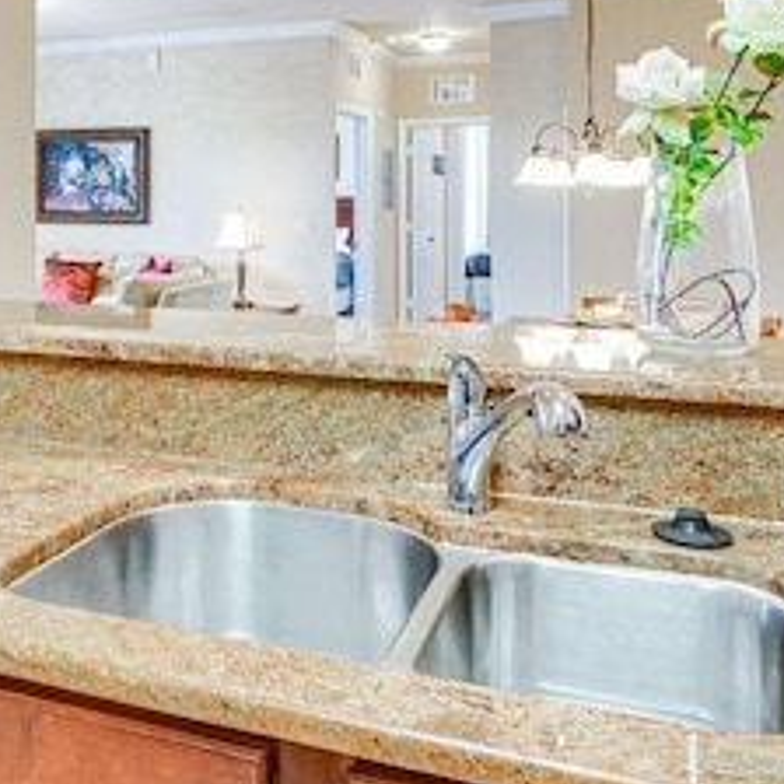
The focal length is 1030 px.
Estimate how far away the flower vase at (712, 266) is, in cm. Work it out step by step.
Edge pixels: (734, 156), (734, 359)
Real size: about 29.7 cm
Size in pixels = 359 - 156 = 203 px
Depth = focal length * real size / size in pixels = 1030 * 29.7 / 203 = 150.7 cm
